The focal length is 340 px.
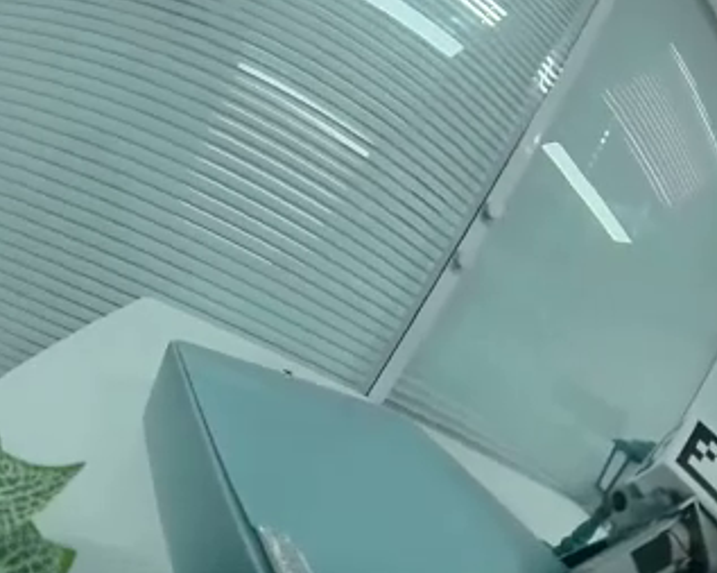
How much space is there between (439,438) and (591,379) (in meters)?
0.433

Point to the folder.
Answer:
[342, 503]

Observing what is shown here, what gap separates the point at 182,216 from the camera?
467 millimetres

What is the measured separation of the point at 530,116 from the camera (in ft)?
1.972

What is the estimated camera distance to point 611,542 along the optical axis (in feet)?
0.597

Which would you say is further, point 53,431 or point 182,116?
point 182,116

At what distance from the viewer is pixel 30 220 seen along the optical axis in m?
0.395

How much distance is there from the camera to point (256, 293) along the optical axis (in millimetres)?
508

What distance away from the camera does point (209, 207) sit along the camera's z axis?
478mm

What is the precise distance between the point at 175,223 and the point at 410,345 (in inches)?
16.06

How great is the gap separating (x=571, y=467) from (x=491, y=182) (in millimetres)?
748

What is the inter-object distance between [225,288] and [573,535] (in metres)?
0.552

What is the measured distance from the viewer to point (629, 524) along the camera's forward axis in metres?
0.182

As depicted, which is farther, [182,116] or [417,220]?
[417,220]

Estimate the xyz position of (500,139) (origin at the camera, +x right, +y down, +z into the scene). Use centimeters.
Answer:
(24.0, -26.0, 59.1)

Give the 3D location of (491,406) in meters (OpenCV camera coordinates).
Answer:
(0.279, 0.230, 0.651)

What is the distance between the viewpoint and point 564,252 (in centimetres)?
64.8

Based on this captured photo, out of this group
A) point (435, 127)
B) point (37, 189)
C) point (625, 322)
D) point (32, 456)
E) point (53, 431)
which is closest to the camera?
point (32, 456)
